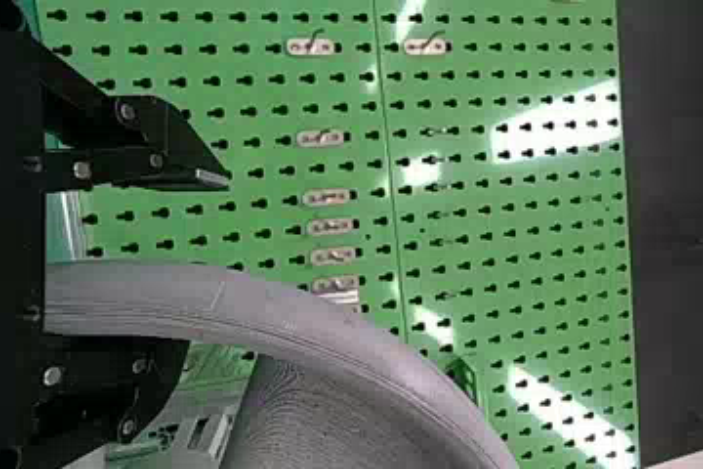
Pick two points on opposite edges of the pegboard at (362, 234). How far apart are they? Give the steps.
True size ≈ 97.4 cm
Endpoints: (86, 234), (625, 234)
Apparent size = 625 - 86 = 539 px
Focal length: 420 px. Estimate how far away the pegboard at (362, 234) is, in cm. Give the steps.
Depth = focal length * true size / apparent size = 420 * 97.4 / 539 = 75.9 cm
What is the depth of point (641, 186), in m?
0.962
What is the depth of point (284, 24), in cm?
68.6
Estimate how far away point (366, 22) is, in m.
0.719
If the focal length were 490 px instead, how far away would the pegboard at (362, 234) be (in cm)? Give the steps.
Depth = focal length * true size / apparent size = 490 * 97.4 / 539 = 88.5 cm
